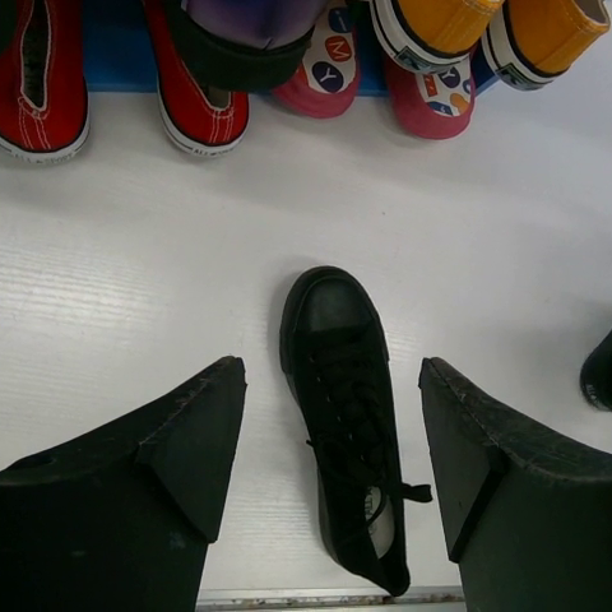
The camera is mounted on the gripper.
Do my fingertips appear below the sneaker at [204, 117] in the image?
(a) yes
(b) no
a

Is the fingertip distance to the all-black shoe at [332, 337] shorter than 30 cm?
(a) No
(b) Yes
b

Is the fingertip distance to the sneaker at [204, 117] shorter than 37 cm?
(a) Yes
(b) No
a

